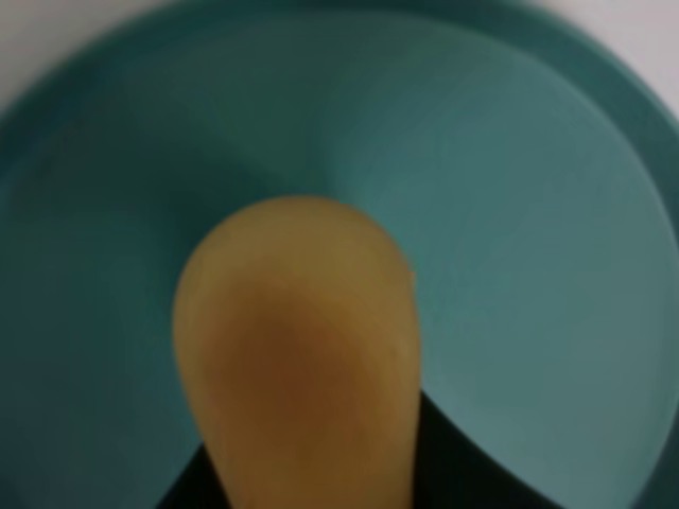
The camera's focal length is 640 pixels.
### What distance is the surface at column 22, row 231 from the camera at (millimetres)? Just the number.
166

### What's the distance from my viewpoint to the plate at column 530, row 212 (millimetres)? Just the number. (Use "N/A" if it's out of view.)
180

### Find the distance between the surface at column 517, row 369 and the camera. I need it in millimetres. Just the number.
188

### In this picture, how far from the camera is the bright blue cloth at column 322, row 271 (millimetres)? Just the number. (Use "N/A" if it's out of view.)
N/A

